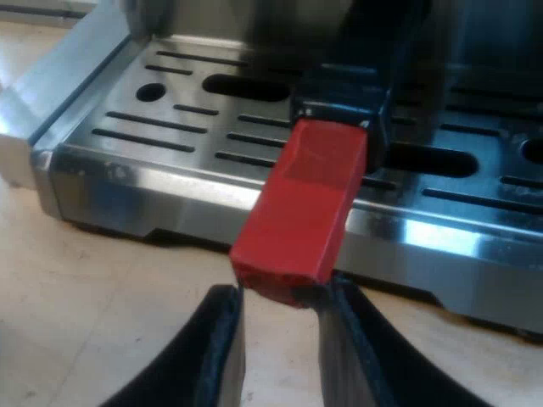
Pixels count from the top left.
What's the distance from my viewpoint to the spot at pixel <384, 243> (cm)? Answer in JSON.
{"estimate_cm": 23.7}
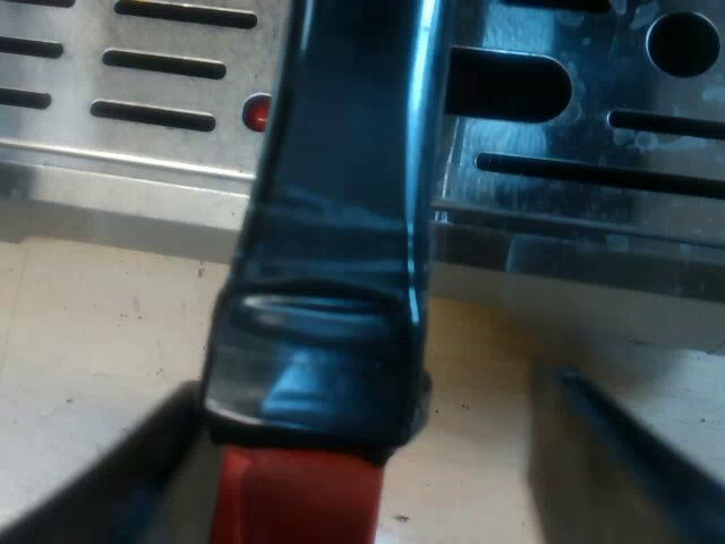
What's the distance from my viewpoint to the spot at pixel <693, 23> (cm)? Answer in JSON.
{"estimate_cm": 18.6}
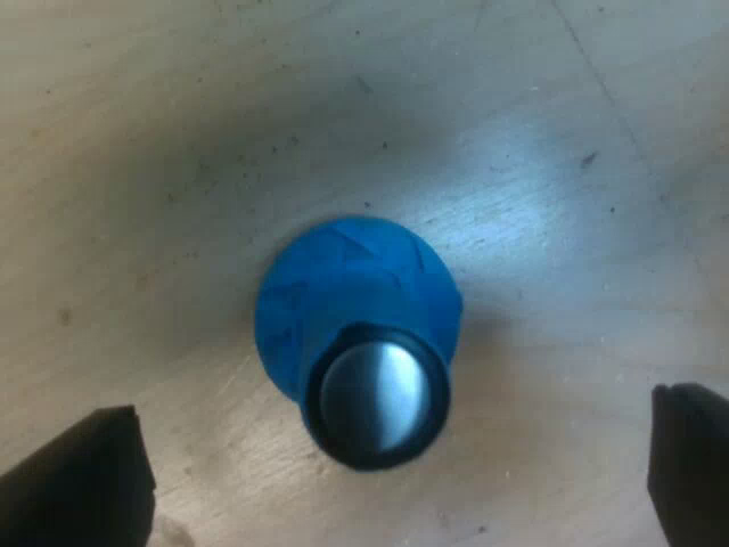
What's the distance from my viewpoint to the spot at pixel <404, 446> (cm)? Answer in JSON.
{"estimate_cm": 11.4}
